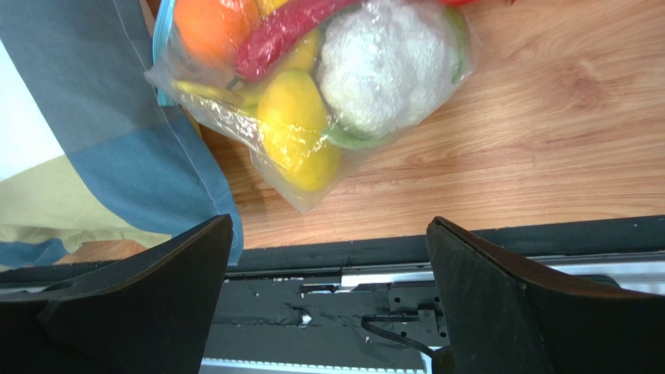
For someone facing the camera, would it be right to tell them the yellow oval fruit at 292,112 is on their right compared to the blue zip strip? no
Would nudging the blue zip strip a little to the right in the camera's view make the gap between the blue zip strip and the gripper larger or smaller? smaller
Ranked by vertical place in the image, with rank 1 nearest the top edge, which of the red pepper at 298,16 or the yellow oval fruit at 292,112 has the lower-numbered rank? the red pepper
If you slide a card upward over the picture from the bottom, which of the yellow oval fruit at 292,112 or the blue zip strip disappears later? the blue zip strip
